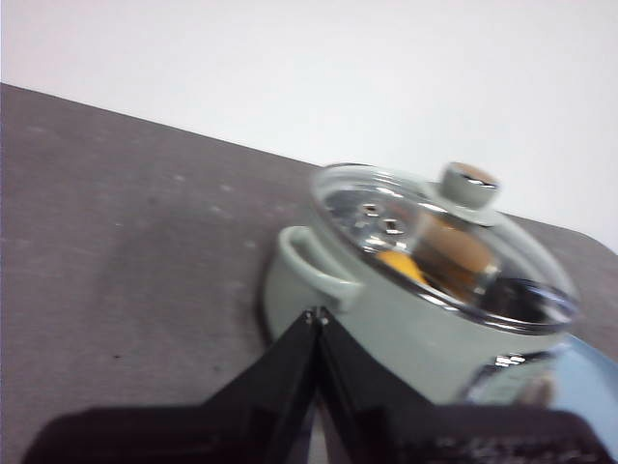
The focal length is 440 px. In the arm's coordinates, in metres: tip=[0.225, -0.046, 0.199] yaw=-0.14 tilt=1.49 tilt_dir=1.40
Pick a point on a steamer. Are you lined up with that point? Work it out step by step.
Steamer: at (406, 309)
Going straight down, the gripper lands: below the image
Error right in the image ~ 0.080 m
Error up in the image ~ 0.129 m
Image right, in the arm's axes = (cos(yaw), sin(yaw)) = (cos(-0.14), sin(-0.14)) = (0.990, -0.140)
Image up, in the arm's axes = (-sin(yaw), cos(yaw)) = (0.140, 0.990)
Move = error right * image right + error up * image up = 0.080 * (0.990, -0.140) + 0.129 * (0.140, 0.990) = (0.097, 0.117) m
Target = tip + move = (0.225, -0.046) + (0.097, 0.117) = (0.322, 0.071) m
Distance to move = sqrt(0.097**2 + 0.117**2) = 0.152 m
Lined up (within 0.02 m)? 0.152 >= 0.02, so no
